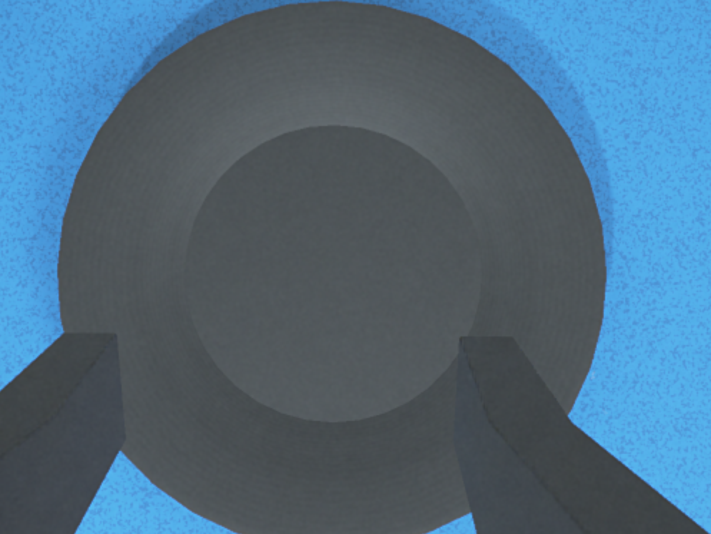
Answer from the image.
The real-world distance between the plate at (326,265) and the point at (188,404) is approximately 65 millimetres.
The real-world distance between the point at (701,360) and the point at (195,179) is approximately 185 millimetres.
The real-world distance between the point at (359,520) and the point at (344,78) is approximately 145 millimetres.
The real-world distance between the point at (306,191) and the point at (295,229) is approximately 14 millimetres.
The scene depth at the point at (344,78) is 258 millimetres.
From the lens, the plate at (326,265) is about 262 millimetres away.
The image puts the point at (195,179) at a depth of 259 millimetres.
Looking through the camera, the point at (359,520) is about 248 millimetres away.
